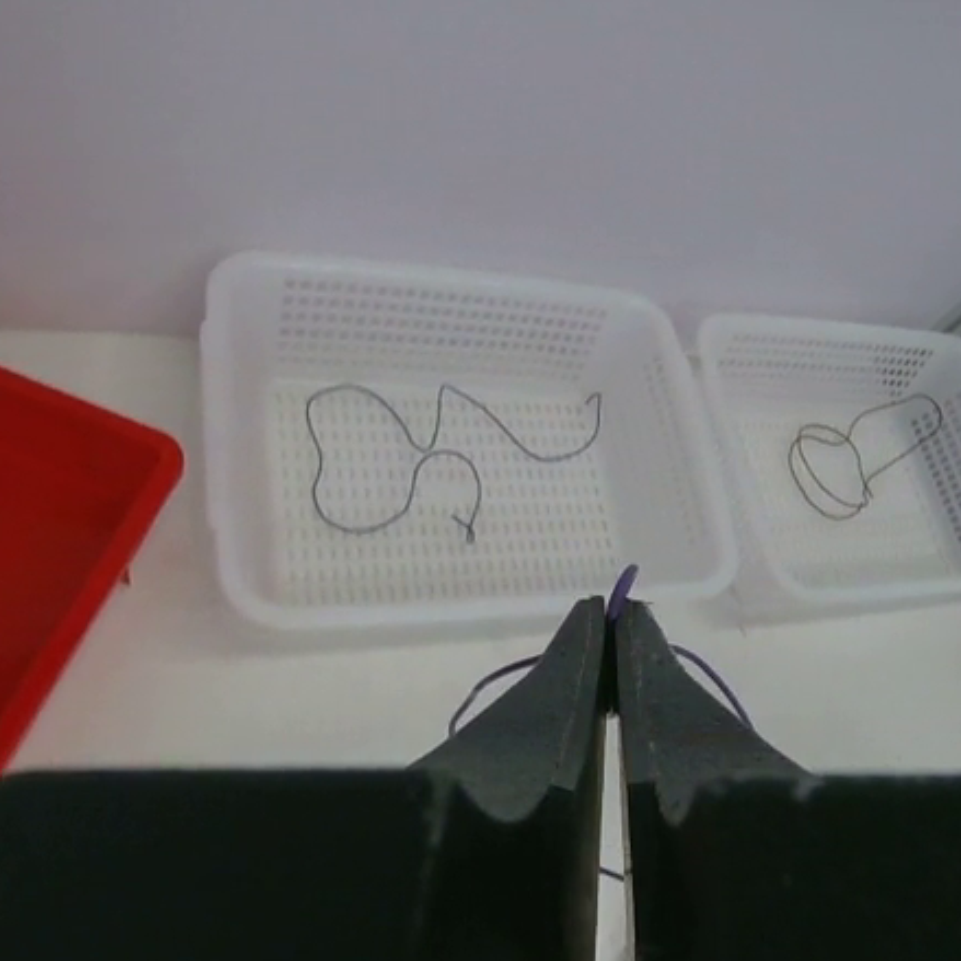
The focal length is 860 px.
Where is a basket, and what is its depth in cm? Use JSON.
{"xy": [325, 353], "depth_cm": 64.5}
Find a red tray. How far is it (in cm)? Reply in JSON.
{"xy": [42, 489], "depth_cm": 54.9}
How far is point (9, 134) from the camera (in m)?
0.46
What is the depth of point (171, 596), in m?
0.56
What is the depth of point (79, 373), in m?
0.59
